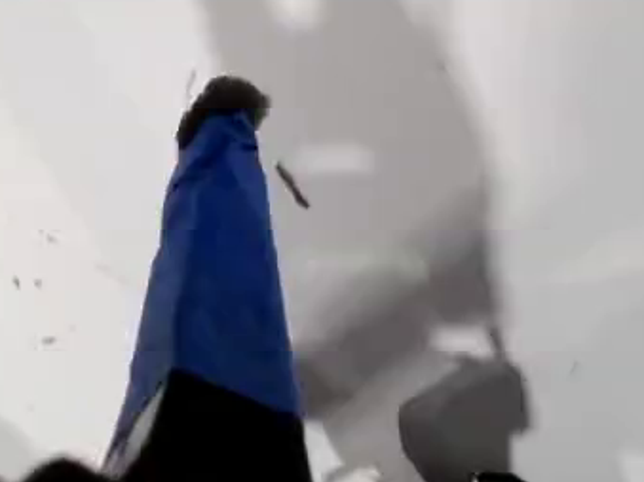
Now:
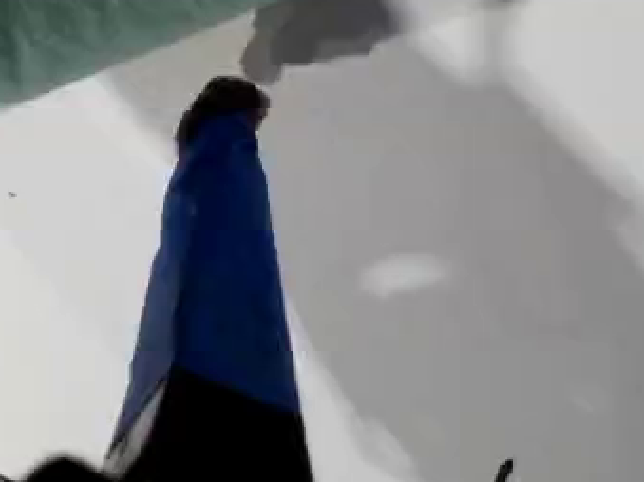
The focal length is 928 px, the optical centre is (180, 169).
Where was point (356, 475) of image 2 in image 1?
[146, 115]
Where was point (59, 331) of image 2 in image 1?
out of view
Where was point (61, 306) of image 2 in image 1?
out of view
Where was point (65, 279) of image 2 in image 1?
out of view
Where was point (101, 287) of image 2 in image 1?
out of view
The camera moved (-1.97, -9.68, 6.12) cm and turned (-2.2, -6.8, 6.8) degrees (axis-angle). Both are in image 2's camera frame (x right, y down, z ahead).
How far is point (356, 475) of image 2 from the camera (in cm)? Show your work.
Match in image 1: (146, 115)
Lens distortion: small
Without the rotation = (146, 115) rotated by (2.2, 6.8, -6.8) degrees = (248, 77)
Disparity in y = 77 - 475 = -398 px
Pixels from centre = 77 - 169 = -92 px
Depth = (focal length · move down - pixels from centre · move ahead) / disparity = (928 · (-9.68) - (-92) · 6.12) / (-398) = (-8983.04 - (-563.04)) / (-398) = -8420 / (-398) = 21.2 cm
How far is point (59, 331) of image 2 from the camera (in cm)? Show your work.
Match in image 1: out of view, so can't triangulate
Estimated depth ≈ 21.9 cm
